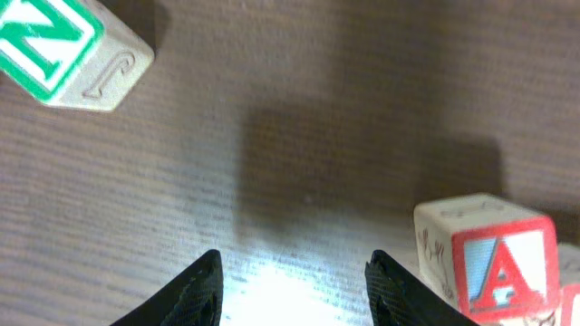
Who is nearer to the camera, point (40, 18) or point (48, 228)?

That would be point (40, 18).

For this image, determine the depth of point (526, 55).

Roughly 11 cm.

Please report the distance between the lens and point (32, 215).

Its depth is about 12 cm.

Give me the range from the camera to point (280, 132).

Depth: 11 cm.

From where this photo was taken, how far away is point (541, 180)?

The camera is 11 cm from point (541, 180).

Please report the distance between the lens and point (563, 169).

It's roughly 11 cm from the lens.

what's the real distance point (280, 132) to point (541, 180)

Looks like 10 cm.

